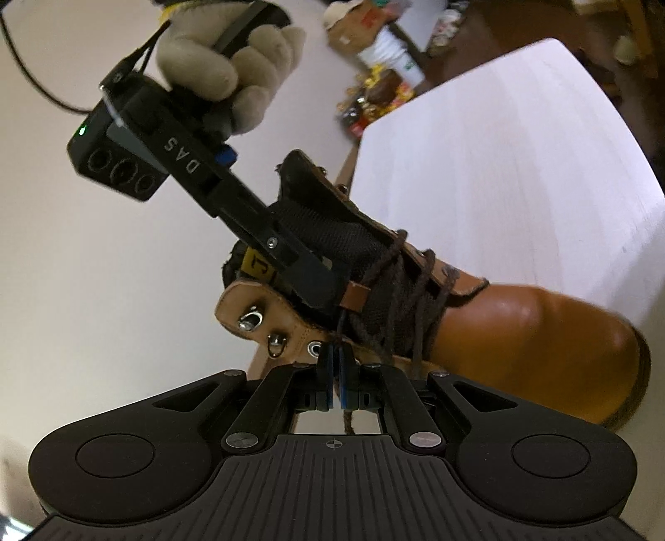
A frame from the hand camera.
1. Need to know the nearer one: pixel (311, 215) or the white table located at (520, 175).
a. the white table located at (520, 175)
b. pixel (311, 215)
b
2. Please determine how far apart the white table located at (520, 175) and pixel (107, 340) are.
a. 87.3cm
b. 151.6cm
b
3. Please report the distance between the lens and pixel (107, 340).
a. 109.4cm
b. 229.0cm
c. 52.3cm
a
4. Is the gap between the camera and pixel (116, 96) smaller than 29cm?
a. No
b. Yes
b
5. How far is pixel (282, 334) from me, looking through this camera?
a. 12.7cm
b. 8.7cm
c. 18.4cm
c
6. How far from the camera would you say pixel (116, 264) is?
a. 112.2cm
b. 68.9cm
a
